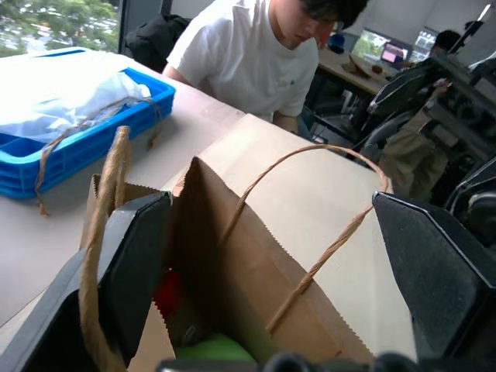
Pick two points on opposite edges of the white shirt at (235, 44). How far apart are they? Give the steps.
Physical span ≈ 42.3 cm
Edge pixels: (192, 21), (309, 85)
Span in pixels = √((309 - 192)² + (85 - 21)²) = 133 px
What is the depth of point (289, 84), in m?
0.98
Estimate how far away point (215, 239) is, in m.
0.25
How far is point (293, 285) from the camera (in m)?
0.20
